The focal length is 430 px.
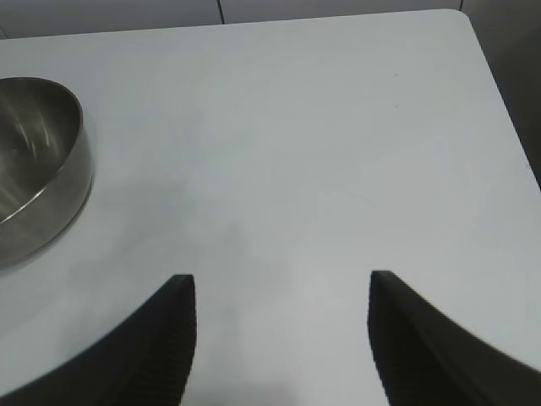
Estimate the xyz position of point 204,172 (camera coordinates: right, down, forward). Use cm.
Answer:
(-6.8, -2.0, 42.9)

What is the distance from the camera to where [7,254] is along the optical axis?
1.118 ft

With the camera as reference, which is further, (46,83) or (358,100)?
(358,100)

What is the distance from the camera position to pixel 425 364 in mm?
82

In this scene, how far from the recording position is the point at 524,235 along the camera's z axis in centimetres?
36.4

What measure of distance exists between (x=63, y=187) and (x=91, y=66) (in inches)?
10.66

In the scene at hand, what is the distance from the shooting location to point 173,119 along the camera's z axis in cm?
48.4

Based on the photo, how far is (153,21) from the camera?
63.8 centimetres

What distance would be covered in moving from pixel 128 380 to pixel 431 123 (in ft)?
1.45

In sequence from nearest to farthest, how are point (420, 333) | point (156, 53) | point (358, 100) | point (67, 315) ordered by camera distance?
1. point (420, 333)
2. point (67, 315)
3. point (358, 100)
4. point (156, 53)

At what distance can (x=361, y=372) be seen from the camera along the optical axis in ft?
0.98

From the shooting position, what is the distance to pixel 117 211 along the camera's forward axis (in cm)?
40.1

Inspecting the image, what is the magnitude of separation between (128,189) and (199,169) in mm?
71

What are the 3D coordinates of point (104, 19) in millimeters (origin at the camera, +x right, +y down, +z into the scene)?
(-246, -253, 638)

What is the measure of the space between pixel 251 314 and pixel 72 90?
370mm

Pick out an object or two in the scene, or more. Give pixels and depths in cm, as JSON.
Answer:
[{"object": "container", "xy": [34, 169], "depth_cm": 43.5}]

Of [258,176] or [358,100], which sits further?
[358,100]

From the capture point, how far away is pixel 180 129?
473mm
